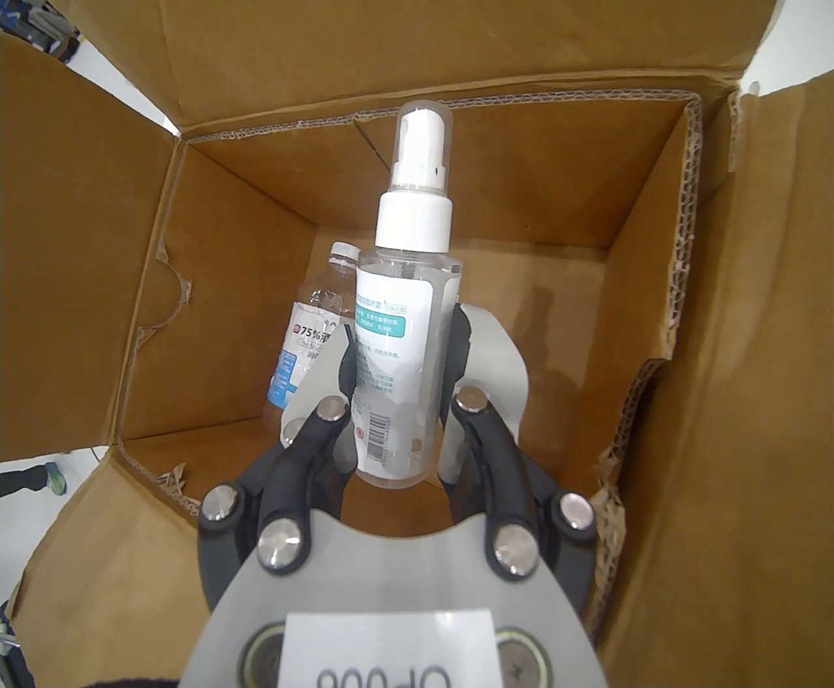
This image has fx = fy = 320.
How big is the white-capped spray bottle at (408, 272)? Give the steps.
Physical size ≈ 14.4 cm
Edges: (376, 484), (435, 102)
Size in the image = √((435 − 376)² + (484 − 102)²) = 387 px
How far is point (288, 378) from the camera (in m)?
0.270
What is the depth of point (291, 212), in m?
0.311
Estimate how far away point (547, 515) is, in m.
0.065
